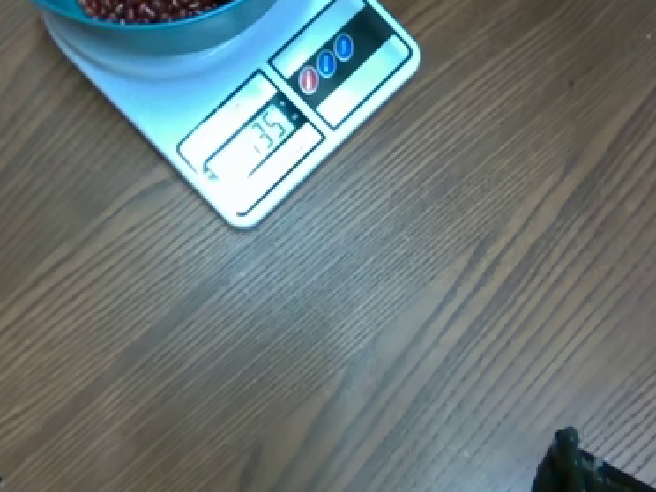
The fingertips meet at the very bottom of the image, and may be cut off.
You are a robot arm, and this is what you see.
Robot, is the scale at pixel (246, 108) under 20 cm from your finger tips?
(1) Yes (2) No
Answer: 2
